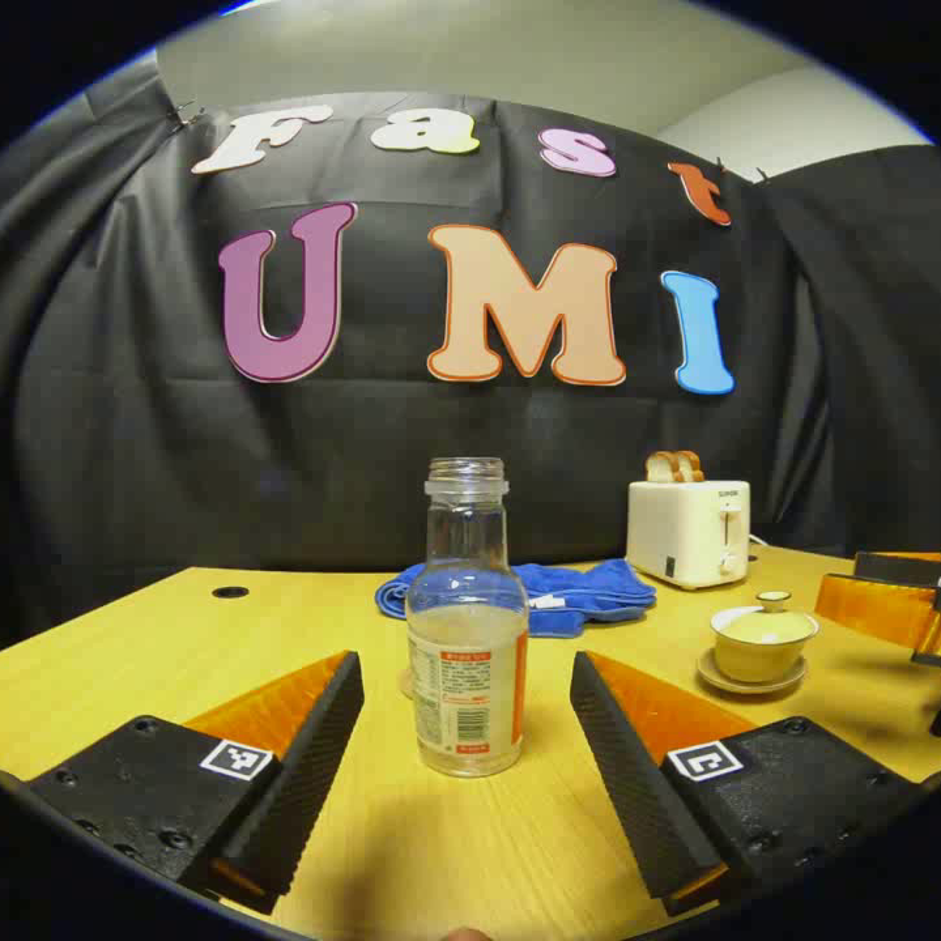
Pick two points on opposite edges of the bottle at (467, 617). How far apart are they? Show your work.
Actual size ≈ 5.2 cm
Opposite edges: (407, 617), (527, 617)
Apparent size = 527 − 407 = 120 px
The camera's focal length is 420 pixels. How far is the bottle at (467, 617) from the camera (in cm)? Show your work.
Distance from the camera = focal length × actual size / apparent size = 420 × 5.2 / 120 = 18.2 cm
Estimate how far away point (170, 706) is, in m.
0.199
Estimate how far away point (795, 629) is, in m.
0.204
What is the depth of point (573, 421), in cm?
64.3
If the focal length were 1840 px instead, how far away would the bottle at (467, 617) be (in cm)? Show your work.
Distance from the camera = focal length × actual size / apparent size = 1840 × 5.2 / 120 = 79.7 cm
